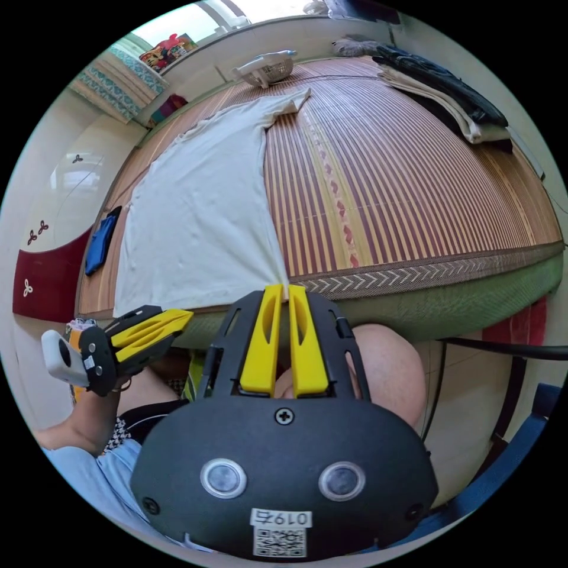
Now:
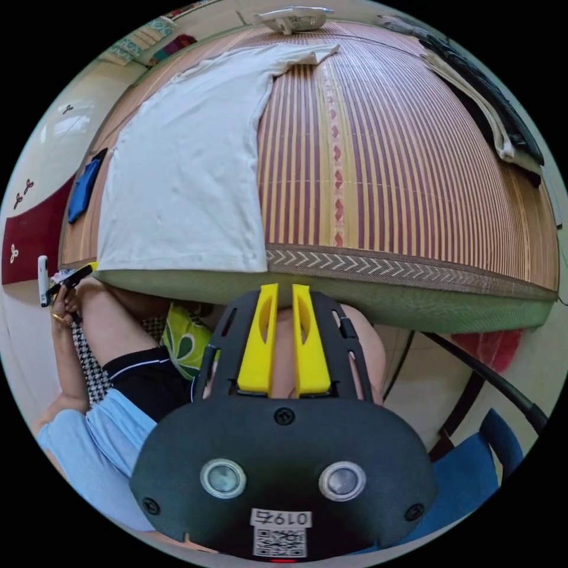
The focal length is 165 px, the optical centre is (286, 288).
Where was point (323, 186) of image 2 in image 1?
[329, 217]
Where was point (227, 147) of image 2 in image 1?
[237, 197]
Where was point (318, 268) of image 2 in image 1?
[341, 291]
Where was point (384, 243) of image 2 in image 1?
[395, 254]
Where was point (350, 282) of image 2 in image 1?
[374, 298]
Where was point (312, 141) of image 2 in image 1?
[311, 181]
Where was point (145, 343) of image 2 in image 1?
[165, 395]
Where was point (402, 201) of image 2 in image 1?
[400, 213]
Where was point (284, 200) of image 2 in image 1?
[297, 236]
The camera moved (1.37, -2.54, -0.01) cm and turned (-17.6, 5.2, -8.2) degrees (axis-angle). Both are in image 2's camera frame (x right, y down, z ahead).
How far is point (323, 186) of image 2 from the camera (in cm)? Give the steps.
In image 1: (329, 217)
Lens distortion: too large to triangulate
Depth by eye: about 18.7 cm
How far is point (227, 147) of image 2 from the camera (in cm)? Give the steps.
In image 1: (237, 197)
Lens distortion: too large to triangulate
Depth by eye: about 20.3 cm
